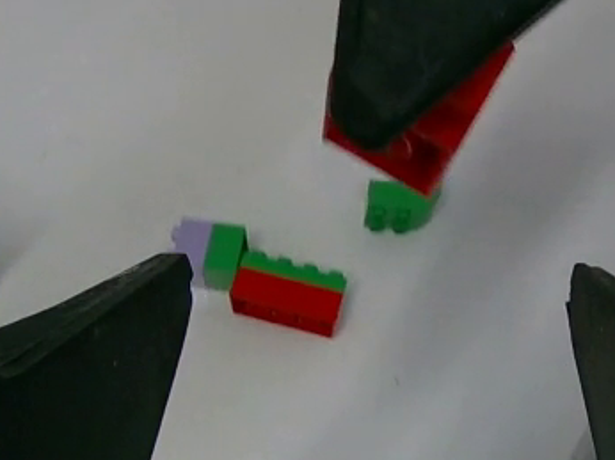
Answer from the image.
Input: In image terms, is the bricks at (288, 293) left of the end effector? Reply YES or NO.
Output: YES
Input: would 10 cm of forward travel leave the gripper short of the bricks at (288, 293)
Reply YES or NO.
Output: YES
